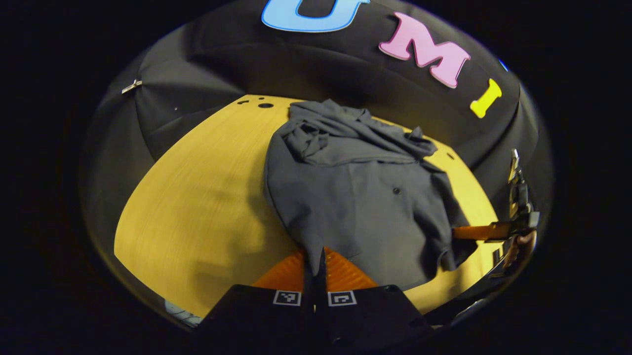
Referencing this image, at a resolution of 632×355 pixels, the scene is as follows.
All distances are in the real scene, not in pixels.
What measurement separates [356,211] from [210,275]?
0.22 m

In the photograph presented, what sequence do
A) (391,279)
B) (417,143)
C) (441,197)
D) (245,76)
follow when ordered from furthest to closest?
(245,76)
(417,143)
(441,197)
(391,279)

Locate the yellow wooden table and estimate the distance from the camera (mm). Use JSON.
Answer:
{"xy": [198, 196], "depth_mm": 186}

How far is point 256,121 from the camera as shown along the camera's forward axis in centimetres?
37.9

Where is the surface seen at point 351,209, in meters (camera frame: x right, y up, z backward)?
(0.052, -0.048, -0.225)

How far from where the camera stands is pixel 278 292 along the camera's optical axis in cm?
6.5

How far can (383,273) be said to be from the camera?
15.6 centimetres

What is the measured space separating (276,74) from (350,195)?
0.54 m

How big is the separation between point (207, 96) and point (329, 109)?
1.662 feet

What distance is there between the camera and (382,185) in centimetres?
27.6

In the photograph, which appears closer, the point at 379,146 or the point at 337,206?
the point at 337,206

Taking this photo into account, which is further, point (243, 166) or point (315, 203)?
point (243, 166)

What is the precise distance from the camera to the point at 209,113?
0.51 metres

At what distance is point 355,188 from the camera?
0.846 ft

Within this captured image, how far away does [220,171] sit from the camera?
0.762ft

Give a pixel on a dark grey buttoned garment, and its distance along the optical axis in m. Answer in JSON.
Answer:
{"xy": [356, 196], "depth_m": 0.245}

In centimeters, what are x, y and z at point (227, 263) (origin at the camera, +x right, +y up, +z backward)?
(-10.0, -10.6, -13.6)

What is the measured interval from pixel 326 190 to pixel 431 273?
23.5 centimetres

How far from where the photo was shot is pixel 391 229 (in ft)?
0.69
